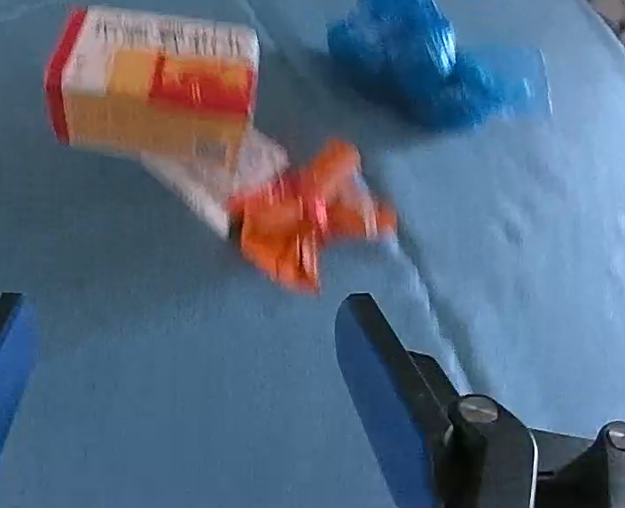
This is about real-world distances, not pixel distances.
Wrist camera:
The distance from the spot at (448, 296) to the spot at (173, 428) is 14.8 centimetres.
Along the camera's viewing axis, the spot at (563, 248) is 31.9 centimetres out.
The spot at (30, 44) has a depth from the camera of 25.2 centimetres.
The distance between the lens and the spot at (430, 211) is 29.2 centimetres.
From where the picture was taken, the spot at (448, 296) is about 27.1 centimetres away.
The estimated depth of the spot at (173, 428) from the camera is 19.9 centimetres.
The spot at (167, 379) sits 20.6 centimetres from the camera.
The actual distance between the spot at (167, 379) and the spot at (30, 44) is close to 19.7 centimetres.
